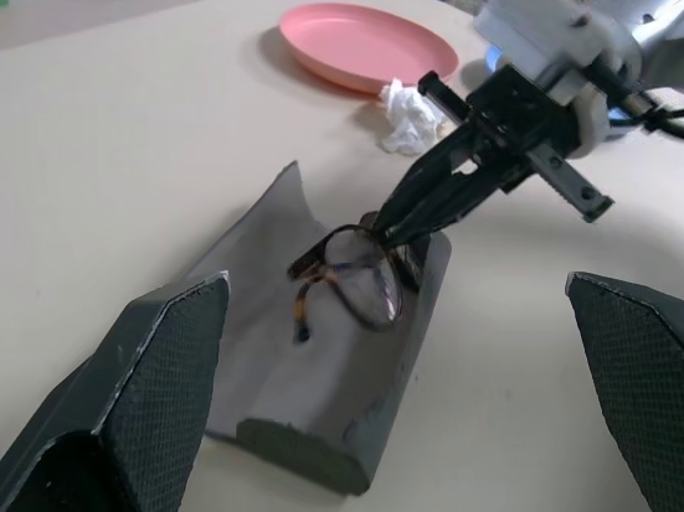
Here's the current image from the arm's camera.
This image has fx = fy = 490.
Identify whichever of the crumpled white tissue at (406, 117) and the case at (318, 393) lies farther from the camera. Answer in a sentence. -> Comparing the crumpled white tissue at (406, 117) with the case at (318, 393), the object at greater depth is the crumpled white tissue.
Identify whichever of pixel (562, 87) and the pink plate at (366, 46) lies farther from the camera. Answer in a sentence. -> Comparing pixel (562, 87) with the pink plate at (366, 46), the object at greater depth is the pink plate at (366, 46).
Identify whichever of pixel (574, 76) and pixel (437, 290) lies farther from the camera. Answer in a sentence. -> Comparing pixel (574, 76) with pixel (437, 290), the object at greater depth is pixel (437, 290).
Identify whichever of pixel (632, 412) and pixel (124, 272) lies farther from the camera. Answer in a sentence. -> Comparing pixel (632, 412) with pixel (124, 272), the object at greater depth is pixel (124, 272).
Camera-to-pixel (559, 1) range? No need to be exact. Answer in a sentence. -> From the viewpoint of this photo, pixel (559, 1) is 0.21 m away.
